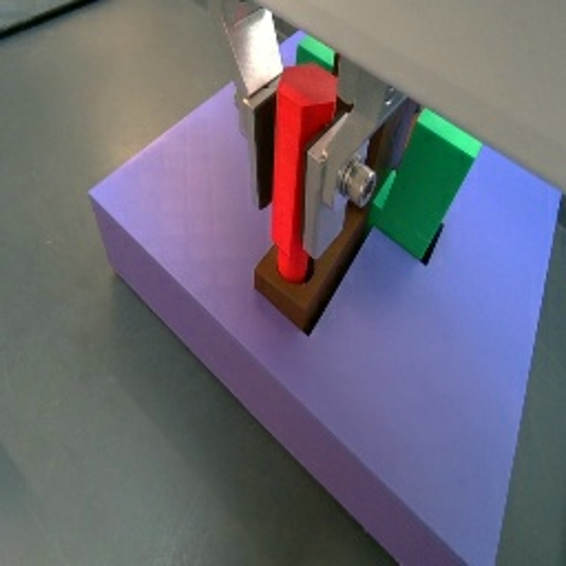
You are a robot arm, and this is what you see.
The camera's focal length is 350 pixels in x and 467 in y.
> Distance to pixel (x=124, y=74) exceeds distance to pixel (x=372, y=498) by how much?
17.5 cm
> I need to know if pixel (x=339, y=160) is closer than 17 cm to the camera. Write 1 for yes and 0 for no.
1
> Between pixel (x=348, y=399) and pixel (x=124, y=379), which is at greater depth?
Pixel (x=124, y=379)
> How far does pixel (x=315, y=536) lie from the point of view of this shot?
17.7 cm
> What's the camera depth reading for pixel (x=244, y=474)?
18.6 cm
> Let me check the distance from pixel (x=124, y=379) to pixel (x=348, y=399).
12.8 cm
